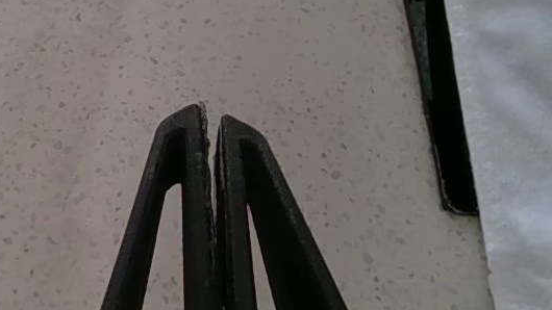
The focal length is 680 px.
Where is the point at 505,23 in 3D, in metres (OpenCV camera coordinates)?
(0.114, -0.068, 0.378)

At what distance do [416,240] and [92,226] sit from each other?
0.141 m

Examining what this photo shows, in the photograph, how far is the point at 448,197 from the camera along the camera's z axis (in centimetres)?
32.6

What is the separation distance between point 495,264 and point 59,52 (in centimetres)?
22.5

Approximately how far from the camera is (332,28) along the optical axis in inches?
14.29

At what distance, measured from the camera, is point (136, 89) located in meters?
0.325

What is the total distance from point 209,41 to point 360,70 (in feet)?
0.251

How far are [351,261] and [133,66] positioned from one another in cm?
13.9

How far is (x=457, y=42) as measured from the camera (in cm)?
36.8

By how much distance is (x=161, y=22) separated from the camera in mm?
348

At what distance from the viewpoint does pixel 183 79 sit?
33.3 cm

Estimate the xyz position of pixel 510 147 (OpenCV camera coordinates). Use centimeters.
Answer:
(10.6, -0.4, 34.4)

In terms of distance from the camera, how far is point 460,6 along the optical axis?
0.380 metres

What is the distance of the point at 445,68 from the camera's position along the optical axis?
36.1 centimetres

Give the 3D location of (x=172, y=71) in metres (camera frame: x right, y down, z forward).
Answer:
(-0.052, -0.042, 0.334)

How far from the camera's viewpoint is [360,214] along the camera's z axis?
31.2cm

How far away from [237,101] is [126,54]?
6.1cm

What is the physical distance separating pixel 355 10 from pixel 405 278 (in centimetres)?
14.6
